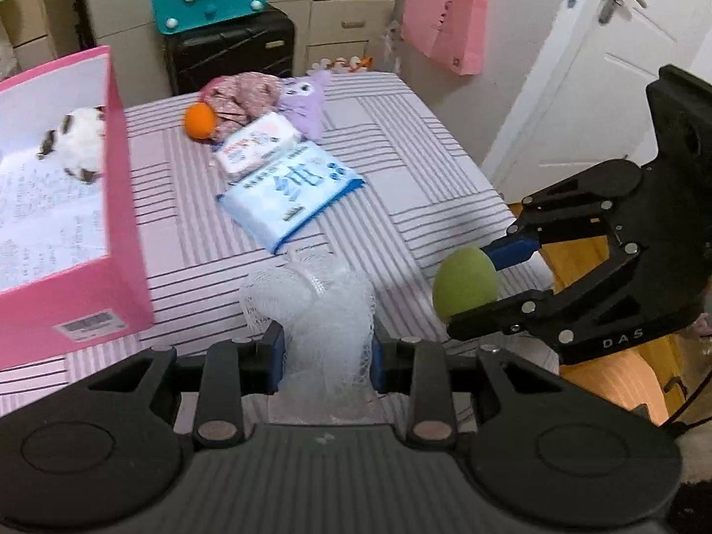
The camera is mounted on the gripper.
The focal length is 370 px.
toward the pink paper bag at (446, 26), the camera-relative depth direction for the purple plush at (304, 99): farther
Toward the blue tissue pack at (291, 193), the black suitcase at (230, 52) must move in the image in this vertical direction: down.
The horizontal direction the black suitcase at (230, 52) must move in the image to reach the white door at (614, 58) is right.
